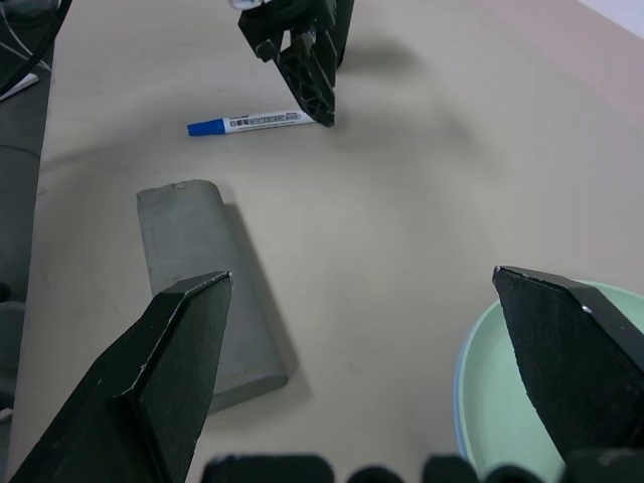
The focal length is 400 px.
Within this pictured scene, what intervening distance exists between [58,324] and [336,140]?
0.246 meters

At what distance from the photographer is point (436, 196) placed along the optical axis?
317 mm

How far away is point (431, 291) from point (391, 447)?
0.330 feet

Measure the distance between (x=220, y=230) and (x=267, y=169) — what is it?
78 millimetres

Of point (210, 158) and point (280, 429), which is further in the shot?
point (210, 158)

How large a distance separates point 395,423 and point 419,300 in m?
0.078

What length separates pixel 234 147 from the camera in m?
0.332

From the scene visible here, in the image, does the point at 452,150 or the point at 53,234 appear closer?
the point at 53,234

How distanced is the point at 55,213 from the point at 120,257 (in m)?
0.066

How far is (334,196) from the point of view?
0.304 meters

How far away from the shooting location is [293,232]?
0.278 m

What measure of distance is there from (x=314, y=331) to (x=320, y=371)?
0.024m

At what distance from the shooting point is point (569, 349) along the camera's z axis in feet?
0.240

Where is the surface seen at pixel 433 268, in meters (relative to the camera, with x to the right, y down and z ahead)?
(0.080, 0.019, 0.273)

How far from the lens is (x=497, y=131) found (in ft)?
1.241

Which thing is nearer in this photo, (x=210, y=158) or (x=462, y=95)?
(x=210, y=158)

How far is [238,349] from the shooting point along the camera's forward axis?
0.691ft

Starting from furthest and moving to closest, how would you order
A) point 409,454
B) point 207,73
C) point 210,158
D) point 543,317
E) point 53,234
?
point 207,73 → point 210,158 → point 53,234 → point 409,454 → point 543,317

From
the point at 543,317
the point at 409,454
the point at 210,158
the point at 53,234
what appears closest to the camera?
the point at 543,317

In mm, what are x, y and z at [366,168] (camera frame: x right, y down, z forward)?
(41, -60, 328)

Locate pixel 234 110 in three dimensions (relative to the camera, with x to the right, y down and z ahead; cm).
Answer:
(-7.5, -11.9, 36.0)

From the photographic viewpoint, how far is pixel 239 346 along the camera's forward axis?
212mm

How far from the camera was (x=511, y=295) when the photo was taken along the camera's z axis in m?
0.094
